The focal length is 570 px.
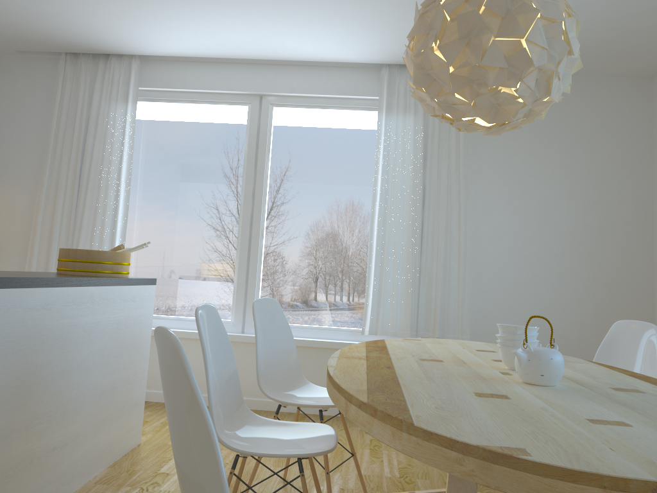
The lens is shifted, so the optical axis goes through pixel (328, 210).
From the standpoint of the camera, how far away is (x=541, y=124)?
14.5ft

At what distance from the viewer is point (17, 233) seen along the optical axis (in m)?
4.56

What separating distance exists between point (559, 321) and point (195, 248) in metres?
2.86

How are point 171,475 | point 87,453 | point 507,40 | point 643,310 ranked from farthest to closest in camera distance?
point 643,310 → point 171,475 → point 87,453 → point 507,40

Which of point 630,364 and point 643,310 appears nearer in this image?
point 630,364

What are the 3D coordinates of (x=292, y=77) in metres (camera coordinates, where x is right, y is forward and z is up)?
(-0.29, 4.58, 1.07)

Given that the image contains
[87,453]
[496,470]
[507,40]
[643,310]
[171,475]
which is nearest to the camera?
[496,470]

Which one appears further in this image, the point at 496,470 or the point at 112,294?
the point at 112,294

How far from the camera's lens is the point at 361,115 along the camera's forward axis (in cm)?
460

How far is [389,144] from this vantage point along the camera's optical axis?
4441 mm

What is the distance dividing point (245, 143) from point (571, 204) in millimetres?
2592

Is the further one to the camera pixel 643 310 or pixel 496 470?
pixel 643 310

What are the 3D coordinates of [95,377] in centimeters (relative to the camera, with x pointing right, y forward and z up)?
(-110, 268, -79)

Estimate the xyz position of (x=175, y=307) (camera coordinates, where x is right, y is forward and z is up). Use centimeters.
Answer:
(-121, 450, -77)

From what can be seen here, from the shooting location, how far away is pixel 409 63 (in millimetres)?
2207

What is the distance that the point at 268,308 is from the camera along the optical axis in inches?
110

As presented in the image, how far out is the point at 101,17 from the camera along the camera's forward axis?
393 centimetres

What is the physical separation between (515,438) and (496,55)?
1234 mm

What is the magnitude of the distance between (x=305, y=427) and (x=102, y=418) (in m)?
1.25

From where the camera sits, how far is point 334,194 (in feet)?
14.9

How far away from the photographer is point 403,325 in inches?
164

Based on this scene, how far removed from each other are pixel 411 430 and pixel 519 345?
987mm

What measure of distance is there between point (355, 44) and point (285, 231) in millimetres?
1525
